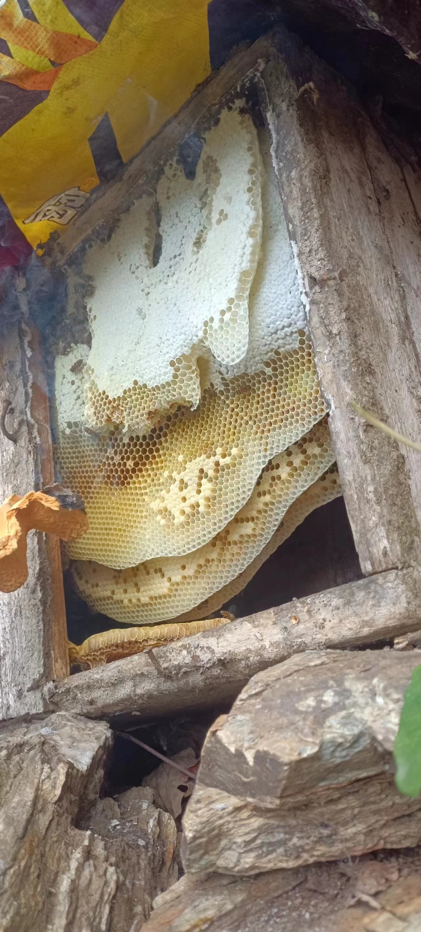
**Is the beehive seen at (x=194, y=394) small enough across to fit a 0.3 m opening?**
Yes

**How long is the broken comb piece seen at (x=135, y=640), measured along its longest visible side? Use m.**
0.102 m

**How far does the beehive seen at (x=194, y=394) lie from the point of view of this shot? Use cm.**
57.2 cm

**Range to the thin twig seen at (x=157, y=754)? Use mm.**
571 mm

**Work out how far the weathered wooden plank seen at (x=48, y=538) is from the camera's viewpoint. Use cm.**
62.5 cm

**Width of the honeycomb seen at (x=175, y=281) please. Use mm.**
101 mm

